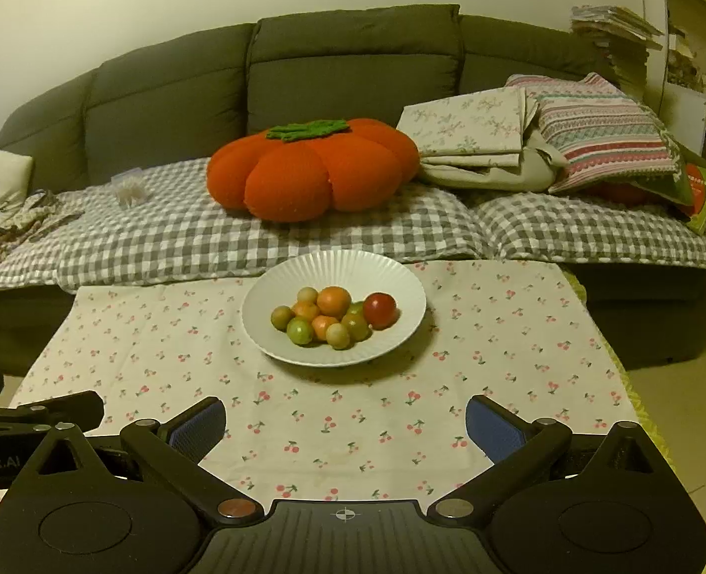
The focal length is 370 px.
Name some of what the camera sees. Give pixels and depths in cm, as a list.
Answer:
- white ribbed plate [277,285]: 47.4 cm
- orange pumpkin cushion [311,170]: 51.1 cm
- cherry-print tablecloth [496,345]: 40.6 cm

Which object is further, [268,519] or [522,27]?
[522,27]

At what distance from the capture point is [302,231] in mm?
559

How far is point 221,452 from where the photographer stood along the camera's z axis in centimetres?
31.0

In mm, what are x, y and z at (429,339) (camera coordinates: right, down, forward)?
(90, 61, 423)

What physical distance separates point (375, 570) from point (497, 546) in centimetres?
1.9

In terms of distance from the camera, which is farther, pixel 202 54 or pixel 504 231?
pixel 202 54

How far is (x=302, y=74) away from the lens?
899 millimetres

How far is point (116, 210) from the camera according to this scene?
0.699 m

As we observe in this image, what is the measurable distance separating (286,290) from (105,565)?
1.463 feet

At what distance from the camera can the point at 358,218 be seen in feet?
1.884

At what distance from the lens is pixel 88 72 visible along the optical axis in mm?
936

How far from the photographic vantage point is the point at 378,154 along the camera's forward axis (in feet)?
1.745

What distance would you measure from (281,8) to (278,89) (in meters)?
0.353

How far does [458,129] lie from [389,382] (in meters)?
0.557

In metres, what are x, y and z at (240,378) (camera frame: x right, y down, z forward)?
(-0.122, 0.098, 0.382)

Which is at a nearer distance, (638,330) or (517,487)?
(517,487)

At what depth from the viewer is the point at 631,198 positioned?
60.7 centimetres
